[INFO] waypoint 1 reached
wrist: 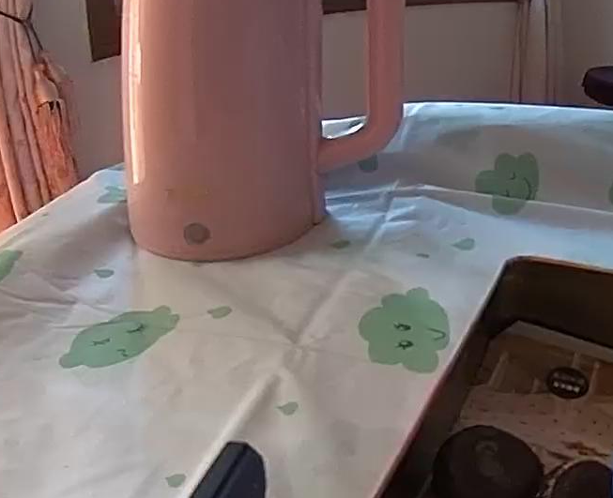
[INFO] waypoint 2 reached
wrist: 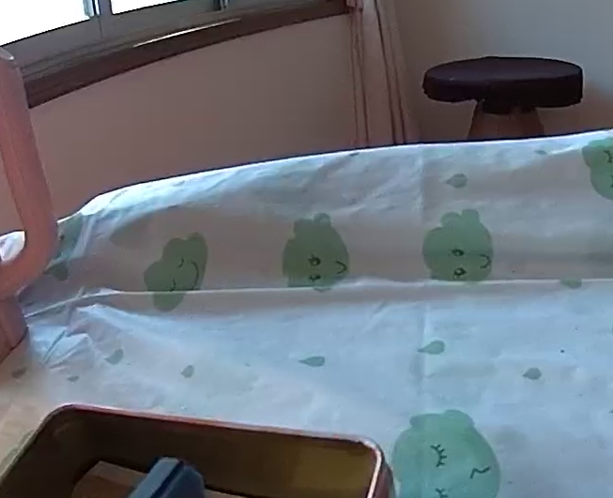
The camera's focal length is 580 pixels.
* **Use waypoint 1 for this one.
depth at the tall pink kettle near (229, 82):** 332mm
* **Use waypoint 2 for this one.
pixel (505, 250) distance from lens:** 340mm
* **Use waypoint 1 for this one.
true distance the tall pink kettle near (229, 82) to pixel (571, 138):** 247mm
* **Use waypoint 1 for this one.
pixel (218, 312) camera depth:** 306mm
